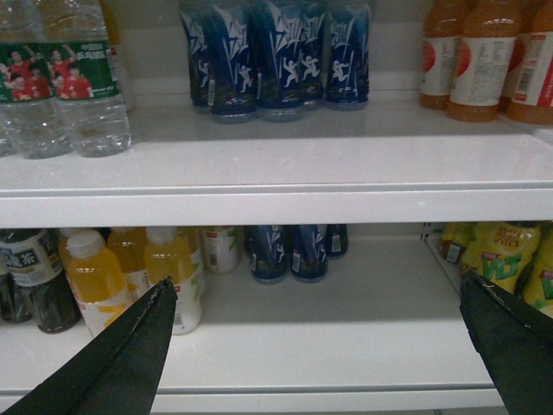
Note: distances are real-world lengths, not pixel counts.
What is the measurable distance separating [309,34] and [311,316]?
0.43 metres

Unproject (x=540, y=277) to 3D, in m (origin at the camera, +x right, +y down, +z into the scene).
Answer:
(0.371, 0.090, 0.497)

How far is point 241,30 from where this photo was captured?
1.460ft

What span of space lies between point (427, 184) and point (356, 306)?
0.34 metres

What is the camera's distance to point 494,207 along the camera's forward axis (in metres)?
0.31

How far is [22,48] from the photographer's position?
338 mm

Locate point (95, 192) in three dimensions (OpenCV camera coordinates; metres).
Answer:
(-0.172, -0.022, 0.316)

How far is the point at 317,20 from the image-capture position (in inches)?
19.27

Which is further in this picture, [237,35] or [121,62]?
[121,62]

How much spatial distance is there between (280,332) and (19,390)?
36.5cm

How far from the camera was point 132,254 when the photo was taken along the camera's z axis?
0.51 meters

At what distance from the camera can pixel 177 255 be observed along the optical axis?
482 millimetres

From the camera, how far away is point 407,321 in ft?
1.84

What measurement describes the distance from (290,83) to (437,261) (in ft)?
1.50

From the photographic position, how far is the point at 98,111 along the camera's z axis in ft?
1.19

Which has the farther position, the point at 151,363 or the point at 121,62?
the point at 121,62

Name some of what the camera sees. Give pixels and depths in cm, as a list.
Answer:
- dark tea bottle (30,277): 48.9 cm
